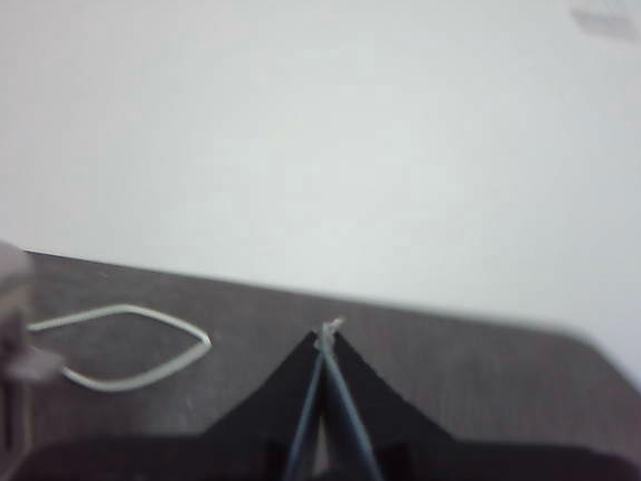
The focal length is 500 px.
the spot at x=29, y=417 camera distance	33.3 cm
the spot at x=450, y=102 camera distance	69.8 cm
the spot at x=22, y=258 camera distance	31.6 cm
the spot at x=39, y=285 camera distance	69.1 cm
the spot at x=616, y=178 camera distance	70.7 cm
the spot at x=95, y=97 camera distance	74.6 cm
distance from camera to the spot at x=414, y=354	65.6 cm
